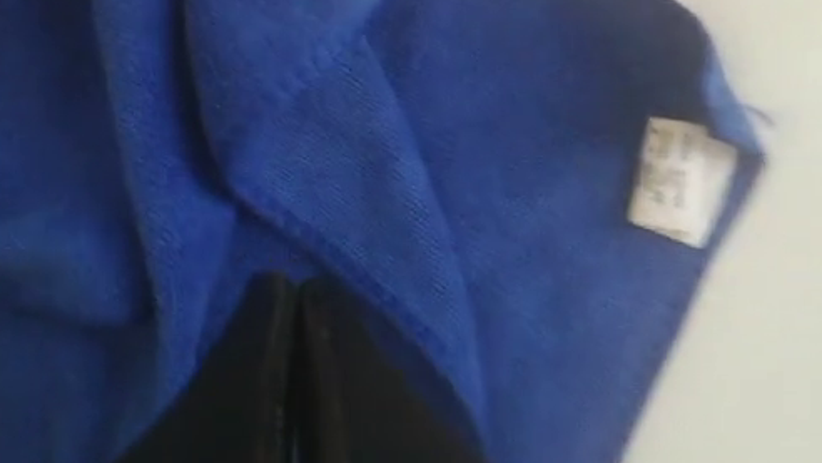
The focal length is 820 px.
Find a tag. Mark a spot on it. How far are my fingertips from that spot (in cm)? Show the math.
Where the fingertips would meet: pixel (289, 337), depth ~ 12.0 cm
Tag: pixel (670, 183), depth ~ 19.6 cm
Ahead = object depth - fingertip depth = 19.6 - 12.0 = 7.6 cm
Right of the fingertips ~ 9.0 cm
Down from the fingertips ~ -1.7 cm
Distance = sqrt(ahead**2 + right**2 + down**2) = sqrt(7.6**2 + 9.0**2 + (-1.7)**2) = 11.9 cm
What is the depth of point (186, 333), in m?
0.191
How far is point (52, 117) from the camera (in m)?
0.211
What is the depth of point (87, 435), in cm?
19.8
